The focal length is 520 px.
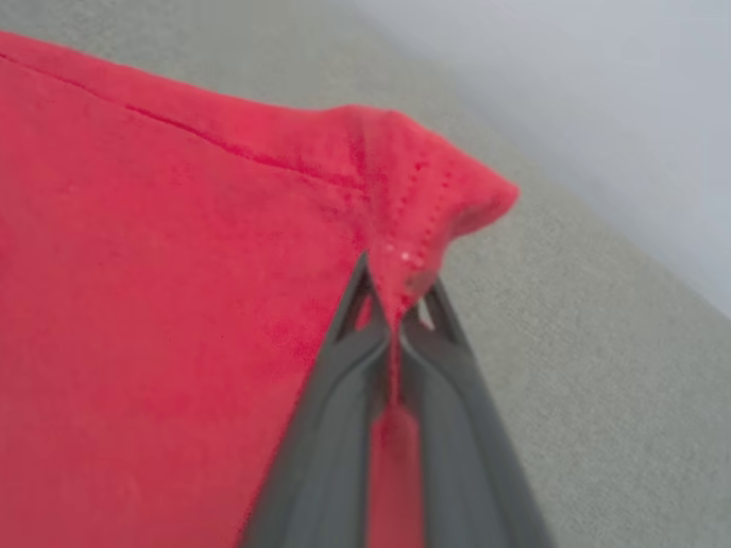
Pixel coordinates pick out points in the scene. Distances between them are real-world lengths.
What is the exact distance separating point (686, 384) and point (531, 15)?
347mm

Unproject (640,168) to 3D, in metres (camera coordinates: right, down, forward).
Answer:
(0.281, -0.108, 0.516)

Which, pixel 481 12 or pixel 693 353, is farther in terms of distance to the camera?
pixel 481 12

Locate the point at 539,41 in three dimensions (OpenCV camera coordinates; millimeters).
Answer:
(168, -225, 484)

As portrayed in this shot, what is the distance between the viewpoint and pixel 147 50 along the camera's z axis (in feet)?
1.148

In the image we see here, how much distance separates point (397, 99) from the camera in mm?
392

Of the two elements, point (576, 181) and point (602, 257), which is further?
point (576, 181)

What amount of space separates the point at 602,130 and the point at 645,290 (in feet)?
0.634

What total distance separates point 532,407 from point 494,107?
36.1 centimetres

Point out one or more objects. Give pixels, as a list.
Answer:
- garment [409,185]

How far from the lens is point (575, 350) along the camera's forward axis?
354 millimetres

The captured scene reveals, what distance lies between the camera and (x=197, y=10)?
0.380 metres

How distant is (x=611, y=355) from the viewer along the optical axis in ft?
1.191

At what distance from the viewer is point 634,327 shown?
1.251 feet

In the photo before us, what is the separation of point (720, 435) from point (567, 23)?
1.193 feet

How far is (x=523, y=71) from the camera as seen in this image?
1.688ft

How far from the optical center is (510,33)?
1.621ft

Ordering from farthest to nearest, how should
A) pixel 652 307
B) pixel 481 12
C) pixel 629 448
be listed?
pixel 481 12
pixel 652 307
pixel 629 448
